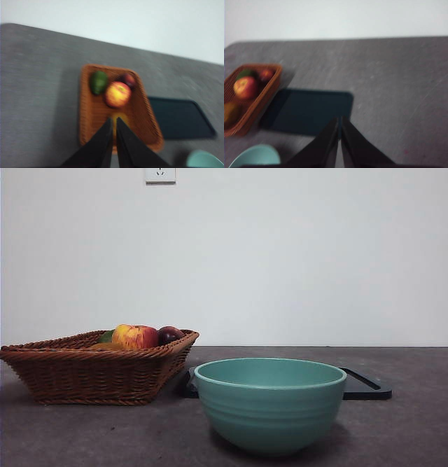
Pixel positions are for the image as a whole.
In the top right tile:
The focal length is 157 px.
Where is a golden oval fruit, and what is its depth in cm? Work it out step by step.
Location: (230, 111)
Edge pixels: (232, 102), (232, 124)
Span in the image = 124 - 102 = 22 px
Real span ≈ 6.4 cm
Depth = focal length × real span / span in the image = 157 × 6.4 / 22 = 45.7 cm
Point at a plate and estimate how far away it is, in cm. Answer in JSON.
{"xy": [310, 110], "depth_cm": 48.2}
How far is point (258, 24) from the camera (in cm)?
82.5
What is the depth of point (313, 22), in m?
0.756
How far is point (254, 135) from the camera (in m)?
0.453
